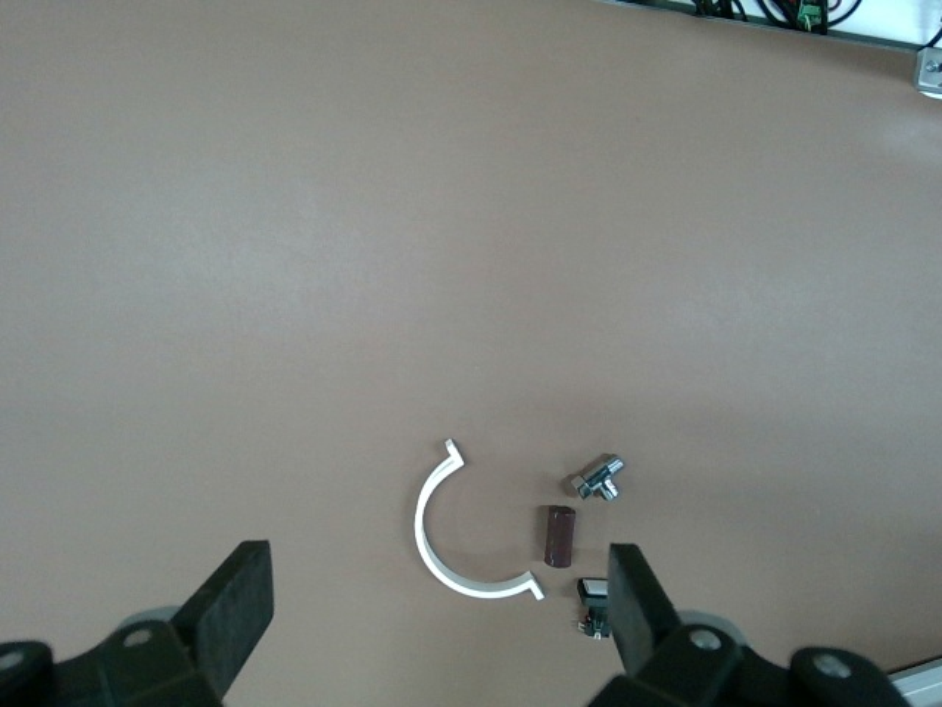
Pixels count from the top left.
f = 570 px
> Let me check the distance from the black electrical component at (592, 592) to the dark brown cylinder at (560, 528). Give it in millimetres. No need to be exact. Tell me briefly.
Just about 80 millimeters.
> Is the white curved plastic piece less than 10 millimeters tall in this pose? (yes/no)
no
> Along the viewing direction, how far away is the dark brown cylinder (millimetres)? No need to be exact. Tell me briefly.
Estimated at 616 millimeters.
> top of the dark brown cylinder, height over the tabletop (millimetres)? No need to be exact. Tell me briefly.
Its top is 23 millimeters up.
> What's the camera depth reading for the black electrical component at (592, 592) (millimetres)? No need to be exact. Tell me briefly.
Around 617 millimeters.
